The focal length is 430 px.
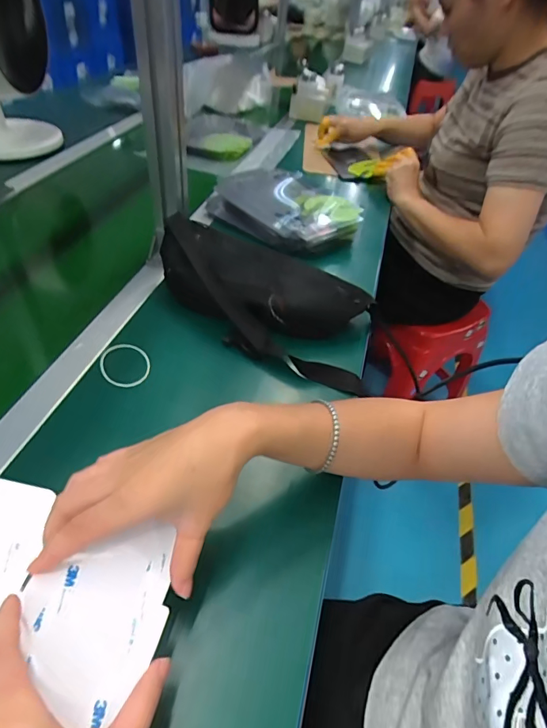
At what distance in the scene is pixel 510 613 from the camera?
0.246 meters

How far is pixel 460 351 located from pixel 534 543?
89.3 centimetres

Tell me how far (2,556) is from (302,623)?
0.715ft

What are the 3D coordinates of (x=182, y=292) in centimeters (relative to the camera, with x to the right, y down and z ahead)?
(-11.5, -9.1, 53.7)

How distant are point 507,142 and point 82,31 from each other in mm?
1792

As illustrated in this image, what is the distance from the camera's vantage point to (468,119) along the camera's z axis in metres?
0.790

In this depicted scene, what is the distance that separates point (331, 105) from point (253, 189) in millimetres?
552

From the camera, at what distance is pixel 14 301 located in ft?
2.527

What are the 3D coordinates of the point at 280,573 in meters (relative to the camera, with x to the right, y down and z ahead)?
(0.006, 0.177, 0.360)

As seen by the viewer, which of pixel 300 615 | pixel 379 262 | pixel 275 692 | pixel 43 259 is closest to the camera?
pixel 275 692

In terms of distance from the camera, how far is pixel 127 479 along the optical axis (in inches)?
10.42

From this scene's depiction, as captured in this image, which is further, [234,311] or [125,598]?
[234,311]

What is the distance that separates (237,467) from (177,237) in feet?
1.153

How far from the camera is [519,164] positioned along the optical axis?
0.681m

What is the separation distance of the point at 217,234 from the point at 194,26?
40.11 inches

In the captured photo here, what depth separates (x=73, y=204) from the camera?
915 mm

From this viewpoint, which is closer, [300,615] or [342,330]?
[300,615]

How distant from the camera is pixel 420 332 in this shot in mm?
1006

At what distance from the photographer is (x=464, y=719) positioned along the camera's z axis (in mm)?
296

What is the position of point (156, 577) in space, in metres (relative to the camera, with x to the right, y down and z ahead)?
(-0.078, 0.143, 0.286)

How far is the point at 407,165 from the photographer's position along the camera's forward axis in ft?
2.753

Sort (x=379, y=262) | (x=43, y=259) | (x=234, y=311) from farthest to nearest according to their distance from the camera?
(x=43, y=259)
(x=379, y=262)
(x=234, y=311)

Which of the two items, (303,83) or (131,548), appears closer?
(131,548)
